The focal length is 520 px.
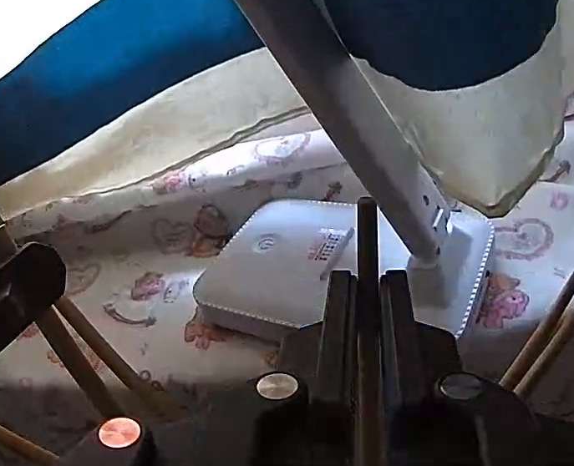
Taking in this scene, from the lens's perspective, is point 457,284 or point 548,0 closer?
point 548,0

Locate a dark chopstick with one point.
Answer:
(369, 392)

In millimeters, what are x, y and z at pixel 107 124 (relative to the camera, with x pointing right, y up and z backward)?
(-107, 60, -284)

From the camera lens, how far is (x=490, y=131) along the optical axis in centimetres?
13.6

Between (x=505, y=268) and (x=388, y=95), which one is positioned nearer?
(x=388, y=95)

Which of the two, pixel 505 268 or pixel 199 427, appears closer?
pixel 199 427

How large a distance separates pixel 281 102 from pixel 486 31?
0.490ft

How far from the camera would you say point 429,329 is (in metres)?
0.101

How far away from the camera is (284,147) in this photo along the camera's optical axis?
0.951 ft

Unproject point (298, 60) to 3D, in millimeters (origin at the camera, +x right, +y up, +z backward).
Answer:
(3, 57, -163)

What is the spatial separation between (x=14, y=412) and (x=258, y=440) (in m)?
0.260

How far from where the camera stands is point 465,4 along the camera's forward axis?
0.383 feet

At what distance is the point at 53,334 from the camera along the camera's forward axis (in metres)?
0.186

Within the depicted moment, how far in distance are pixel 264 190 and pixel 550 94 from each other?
180 millimetres

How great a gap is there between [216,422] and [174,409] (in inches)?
6.60

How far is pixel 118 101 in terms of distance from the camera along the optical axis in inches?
10.80

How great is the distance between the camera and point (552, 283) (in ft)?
0.666

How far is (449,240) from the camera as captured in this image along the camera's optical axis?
0.201m
